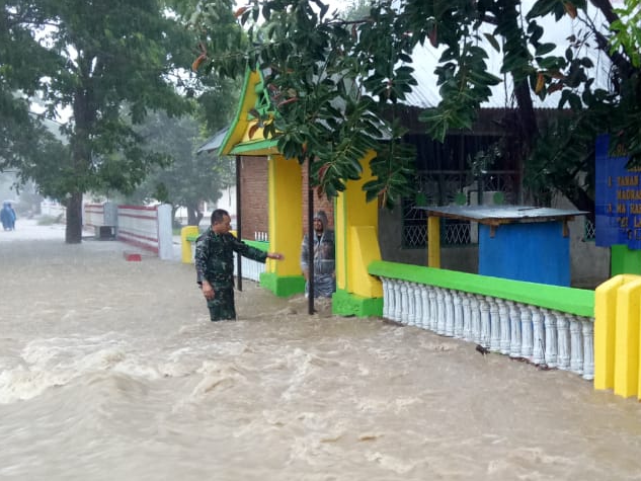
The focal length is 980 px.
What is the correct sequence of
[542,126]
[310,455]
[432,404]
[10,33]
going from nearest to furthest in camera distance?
1. [310,455]
2. [432,404]
3. [542,126]
4. [10,33]

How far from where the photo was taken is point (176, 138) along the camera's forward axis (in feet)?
166

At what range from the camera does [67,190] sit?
26129 millimetres

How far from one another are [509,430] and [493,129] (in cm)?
708

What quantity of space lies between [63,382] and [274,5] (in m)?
4.74

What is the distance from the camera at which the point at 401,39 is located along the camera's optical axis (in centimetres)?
1033

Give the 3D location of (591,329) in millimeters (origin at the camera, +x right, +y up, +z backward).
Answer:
(2082, -685, -7310)

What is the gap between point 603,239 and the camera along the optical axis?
9.38 metres

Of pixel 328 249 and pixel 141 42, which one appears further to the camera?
pixel 141 42

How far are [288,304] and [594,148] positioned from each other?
202 inches

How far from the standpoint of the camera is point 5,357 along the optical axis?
9.94 meters

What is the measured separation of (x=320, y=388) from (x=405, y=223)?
580cm

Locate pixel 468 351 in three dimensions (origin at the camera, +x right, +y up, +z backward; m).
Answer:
(1.37, -1.04, -8.98)

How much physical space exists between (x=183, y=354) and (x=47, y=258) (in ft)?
58.4

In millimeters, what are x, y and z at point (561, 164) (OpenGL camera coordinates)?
(2578, 820, -10266)

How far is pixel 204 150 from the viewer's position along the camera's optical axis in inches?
744

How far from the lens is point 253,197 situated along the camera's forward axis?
20.7 meters

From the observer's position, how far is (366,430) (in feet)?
20.5

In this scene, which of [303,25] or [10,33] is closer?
[303,25]

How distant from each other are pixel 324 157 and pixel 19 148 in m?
25.6

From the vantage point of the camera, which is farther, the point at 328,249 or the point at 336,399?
the point at 328,249

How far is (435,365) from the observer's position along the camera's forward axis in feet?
27.6

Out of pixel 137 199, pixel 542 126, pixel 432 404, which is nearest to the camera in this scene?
pixel 432 404
